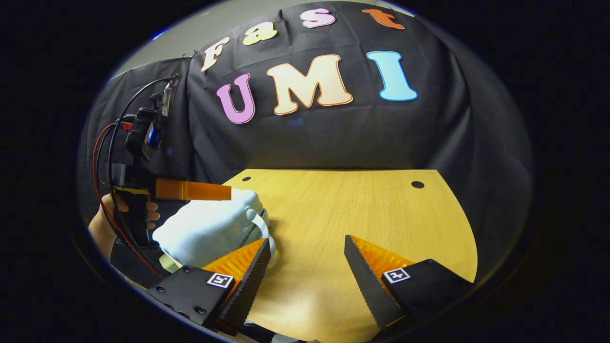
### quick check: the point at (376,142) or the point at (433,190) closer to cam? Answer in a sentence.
Between the point at (433,190) and the point at (376,142), the nearer to the camera turns out to be the point at (433,190).

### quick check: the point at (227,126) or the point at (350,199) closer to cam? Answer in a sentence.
Between the point at (350,199) and the point at (227,126), the nearer to the camera turns out to be the point at (350,199).

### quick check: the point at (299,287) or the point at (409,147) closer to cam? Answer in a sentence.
Between the point at (409,147) and the point at (299,287), the nearer to the camera turns out to be the point at (299,287).

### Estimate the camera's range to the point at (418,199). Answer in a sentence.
The camera sees the point at (418,199) at a depth of 0.436 m.

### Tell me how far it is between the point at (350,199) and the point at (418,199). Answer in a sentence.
A straight line from the point at (350,199) to the point at (418,199) would be 0.260 m long.

